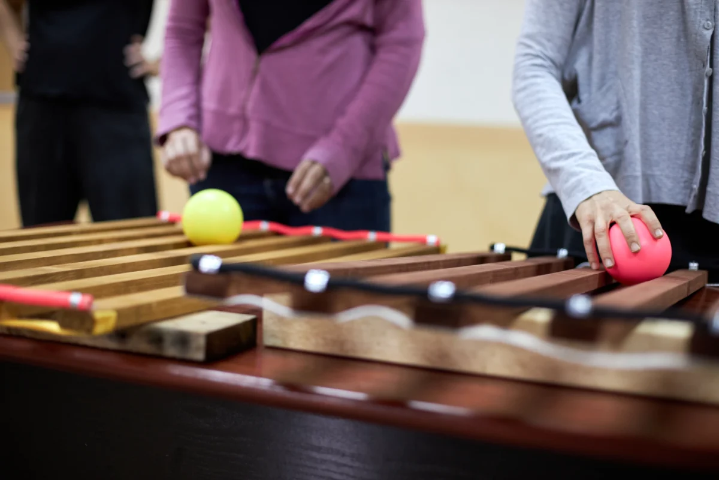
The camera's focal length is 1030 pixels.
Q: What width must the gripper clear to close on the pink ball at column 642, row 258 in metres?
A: Looks like 0.071 m.
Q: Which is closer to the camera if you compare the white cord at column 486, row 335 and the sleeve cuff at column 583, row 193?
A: The white cord sits closer.
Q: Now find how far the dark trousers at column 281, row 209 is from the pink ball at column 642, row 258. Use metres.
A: Roughly 0.719 m in a straight line.
